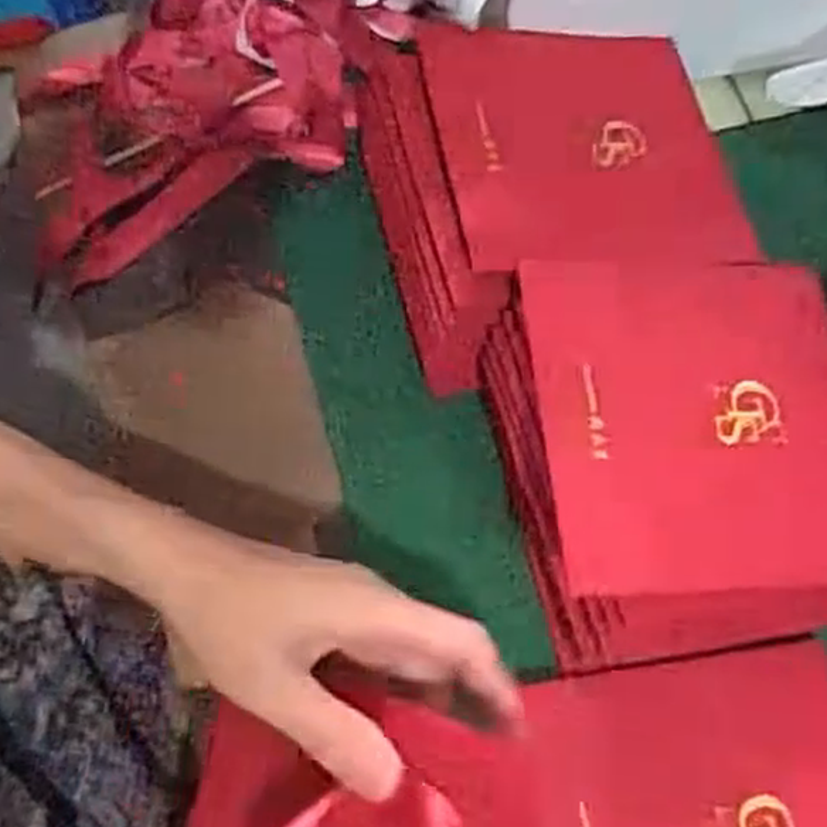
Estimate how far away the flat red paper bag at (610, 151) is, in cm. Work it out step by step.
Edges: (421, 31), (759, 256)
Real size ≈ 19.0 cm
Size in the image = √((759 − 421)² + (256 − 31)²) = 406 px
Focal length ≈ 1010 px
Depth = focal length × real size / size in the image = 1010 × 19.0 / 406 = 47.3 cm
